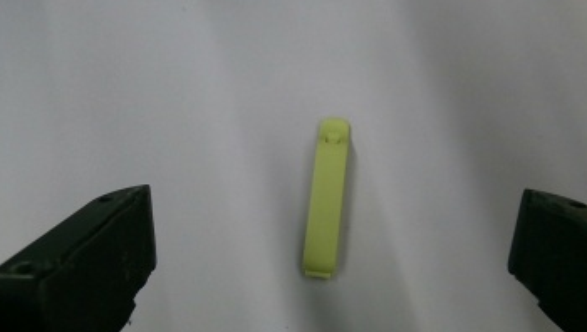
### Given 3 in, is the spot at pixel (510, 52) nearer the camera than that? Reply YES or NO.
NO

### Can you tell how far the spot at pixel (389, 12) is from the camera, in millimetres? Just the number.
174

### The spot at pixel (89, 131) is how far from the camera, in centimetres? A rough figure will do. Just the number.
17

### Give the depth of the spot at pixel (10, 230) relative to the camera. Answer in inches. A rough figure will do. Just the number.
7

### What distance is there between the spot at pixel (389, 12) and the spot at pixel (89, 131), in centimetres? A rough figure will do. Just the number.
16

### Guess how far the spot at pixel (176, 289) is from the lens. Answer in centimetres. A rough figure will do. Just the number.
16

